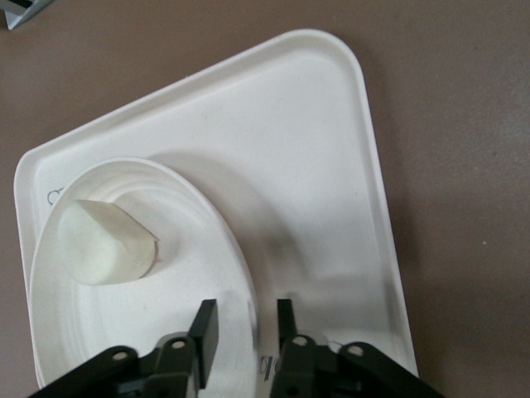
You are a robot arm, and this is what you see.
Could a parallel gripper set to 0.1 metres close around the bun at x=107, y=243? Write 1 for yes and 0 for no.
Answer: 1
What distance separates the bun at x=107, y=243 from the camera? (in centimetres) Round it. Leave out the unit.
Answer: 18
